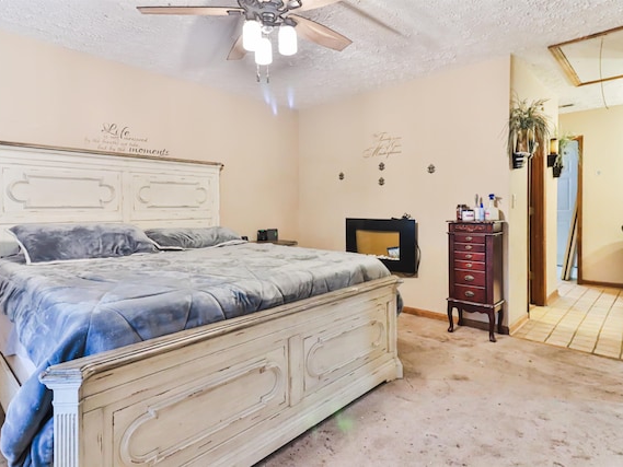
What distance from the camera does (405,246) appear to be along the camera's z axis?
160 inches

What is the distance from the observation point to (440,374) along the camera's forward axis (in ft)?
8.36

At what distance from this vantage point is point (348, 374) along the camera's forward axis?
2127mm

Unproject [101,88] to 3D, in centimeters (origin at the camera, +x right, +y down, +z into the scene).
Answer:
(-183, -126, 321)

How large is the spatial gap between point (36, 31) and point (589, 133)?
21.2 feet

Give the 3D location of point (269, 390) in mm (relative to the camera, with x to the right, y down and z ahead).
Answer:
(-188, 707, 1682)

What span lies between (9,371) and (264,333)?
133cm

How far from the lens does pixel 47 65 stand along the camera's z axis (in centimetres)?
291

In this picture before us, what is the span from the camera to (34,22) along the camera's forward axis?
2594 mm

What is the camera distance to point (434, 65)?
3536 millimetres

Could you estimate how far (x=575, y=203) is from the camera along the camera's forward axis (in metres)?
5.92

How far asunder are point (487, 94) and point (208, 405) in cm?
343

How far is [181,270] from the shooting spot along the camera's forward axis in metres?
2.02

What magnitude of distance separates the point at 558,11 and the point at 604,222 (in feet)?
12.7

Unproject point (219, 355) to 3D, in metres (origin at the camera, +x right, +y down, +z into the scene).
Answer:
(-0.36, 0.48, 1.46)

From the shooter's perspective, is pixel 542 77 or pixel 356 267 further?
pixel 542 77

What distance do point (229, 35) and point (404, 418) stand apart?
2860 mm

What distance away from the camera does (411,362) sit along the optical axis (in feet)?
9.03

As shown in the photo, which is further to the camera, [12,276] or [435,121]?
[435,121]

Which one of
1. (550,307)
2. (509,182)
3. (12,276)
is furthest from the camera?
(550,307)

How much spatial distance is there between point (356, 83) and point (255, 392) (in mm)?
3382

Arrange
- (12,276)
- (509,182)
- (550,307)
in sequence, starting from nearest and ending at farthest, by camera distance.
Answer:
1. (12,276)
2. (509,182)
3. (550,307)

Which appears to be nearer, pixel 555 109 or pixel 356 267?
pixel 356 267
